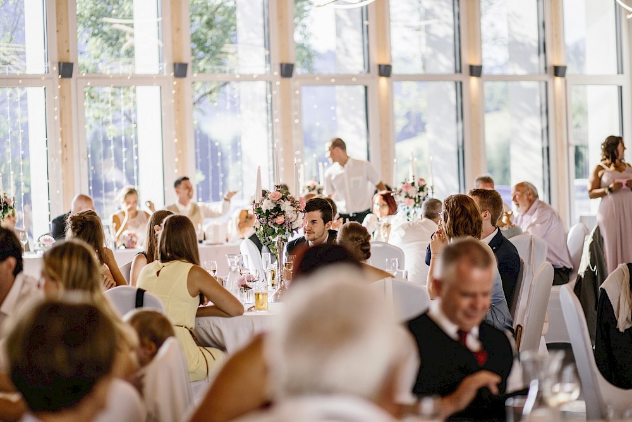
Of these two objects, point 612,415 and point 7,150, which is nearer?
point 612,415

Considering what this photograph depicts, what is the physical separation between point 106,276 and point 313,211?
1578mm

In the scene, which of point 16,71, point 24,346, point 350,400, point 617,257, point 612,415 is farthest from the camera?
point 16,71

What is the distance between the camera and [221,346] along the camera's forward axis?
25.9 feet

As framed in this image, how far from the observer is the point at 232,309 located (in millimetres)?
7713

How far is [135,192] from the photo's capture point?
16.5 m

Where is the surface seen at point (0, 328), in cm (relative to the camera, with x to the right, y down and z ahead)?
(-132, 49, 613)

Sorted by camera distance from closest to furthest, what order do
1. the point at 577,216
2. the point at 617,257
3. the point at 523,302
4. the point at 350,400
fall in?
the point at 350,400 → the point at 523,302 → the point at 617,257 → the point at 577,216

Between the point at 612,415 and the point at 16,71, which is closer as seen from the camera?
the point at 612,415

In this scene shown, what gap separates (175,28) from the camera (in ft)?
63.5

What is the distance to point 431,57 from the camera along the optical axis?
841 inches

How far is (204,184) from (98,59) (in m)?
2.23

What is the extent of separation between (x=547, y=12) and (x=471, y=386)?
18.1m

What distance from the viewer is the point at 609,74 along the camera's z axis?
2248 centimetres

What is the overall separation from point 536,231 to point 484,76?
328 inches

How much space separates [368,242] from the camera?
26.5 feet

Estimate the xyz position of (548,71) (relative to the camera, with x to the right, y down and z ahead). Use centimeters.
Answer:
(348, -208, 2195)

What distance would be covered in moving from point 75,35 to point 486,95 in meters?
6.41

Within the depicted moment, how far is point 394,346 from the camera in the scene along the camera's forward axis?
8.33ft

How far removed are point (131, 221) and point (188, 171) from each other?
331 centimetres

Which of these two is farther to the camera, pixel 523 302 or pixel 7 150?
pixel 7 150

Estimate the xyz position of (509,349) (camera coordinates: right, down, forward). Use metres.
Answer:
(0.67, 0.48, 5.09)

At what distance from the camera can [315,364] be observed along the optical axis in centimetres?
241
